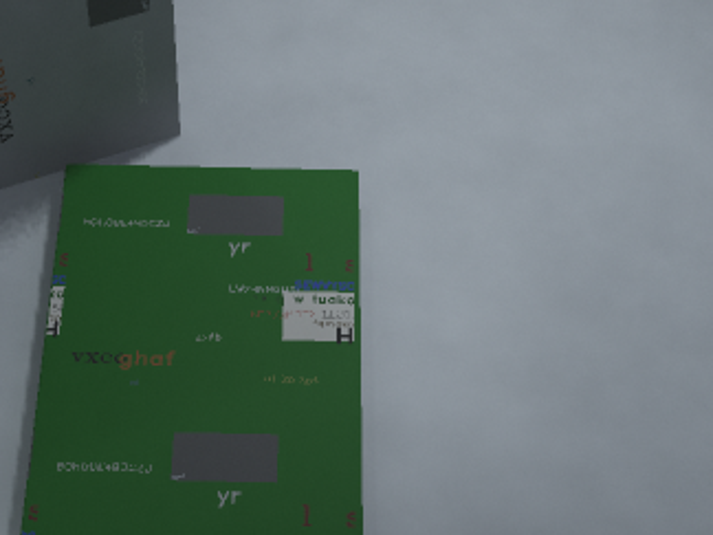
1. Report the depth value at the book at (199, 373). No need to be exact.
83cm or so.
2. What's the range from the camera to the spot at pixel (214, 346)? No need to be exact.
About 84cm.
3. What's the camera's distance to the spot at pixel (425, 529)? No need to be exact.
I'd estimate 81cm.
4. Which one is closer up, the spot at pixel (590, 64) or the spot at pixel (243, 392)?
The spot at pixel (243, 392) is closest.
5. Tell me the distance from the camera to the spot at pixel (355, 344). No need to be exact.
Close to 85cm.
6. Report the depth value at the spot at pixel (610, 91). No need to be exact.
Roughly 99cm from the viewpoint.
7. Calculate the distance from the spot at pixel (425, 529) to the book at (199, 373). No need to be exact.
About 14cm, straight-line.
